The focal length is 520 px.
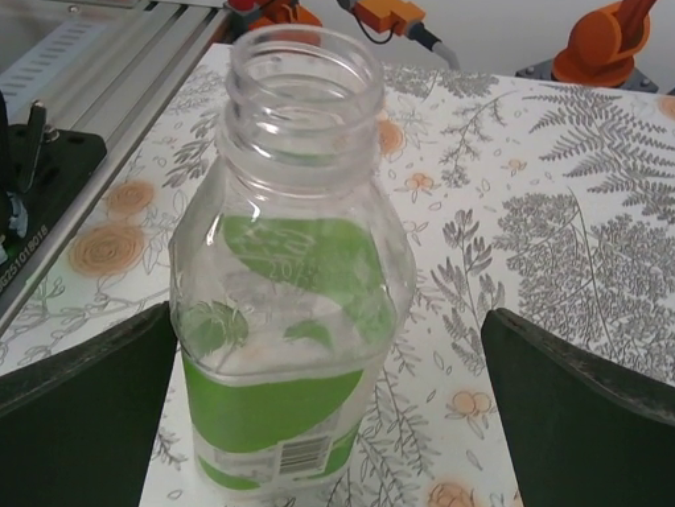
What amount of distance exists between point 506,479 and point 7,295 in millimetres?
245

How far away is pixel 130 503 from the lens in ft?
0.38

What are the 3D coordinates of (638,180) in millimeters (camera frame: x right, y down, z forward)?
(191, -47, 328)

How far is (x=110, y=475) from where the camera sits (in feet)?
0.34

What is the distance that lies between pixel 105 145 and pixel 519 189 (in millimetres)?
261

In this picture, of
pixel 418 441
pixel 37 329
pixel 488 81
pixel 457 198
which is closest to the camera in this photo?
pixel 418 441

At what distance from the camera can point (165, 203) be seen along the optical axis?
0.30 m

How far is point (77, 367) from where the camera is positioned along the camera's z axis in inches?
3.76

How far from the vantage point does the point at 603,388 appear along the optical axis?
8.9cm

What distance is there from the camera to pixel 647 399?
0.08 meters

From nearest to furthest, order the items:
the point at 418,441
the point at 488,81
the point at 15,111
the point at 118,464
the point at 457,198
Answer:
the point at 118,464
the point at 418,441
the point at 457,198
the point at 15,111
the point at 488,81

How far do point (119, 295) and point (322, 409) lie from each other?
160 millimetres

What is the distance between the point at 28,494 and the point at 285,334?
57mm

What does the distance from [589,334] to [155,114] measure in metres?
0.31

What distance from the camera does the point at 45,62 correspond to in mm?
402

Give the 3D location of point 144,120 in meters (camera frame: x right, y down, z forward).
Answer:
(-0.133, -0.092, 0.356)

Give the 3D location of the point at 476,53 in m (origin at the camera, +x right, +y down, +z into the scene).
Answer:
(0.126, -0.182, 0.470)

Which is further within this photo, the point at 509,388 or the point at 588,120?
the point at 588,120

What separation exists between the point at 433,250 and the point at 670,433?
21.5cm

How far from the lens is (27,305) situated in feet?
0.82

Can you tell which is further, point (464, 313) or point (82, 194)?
point (82, 194)

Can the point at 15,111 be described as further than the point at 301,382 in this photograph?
Yes

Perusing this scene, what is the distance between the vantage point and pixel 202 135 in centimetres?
34.6
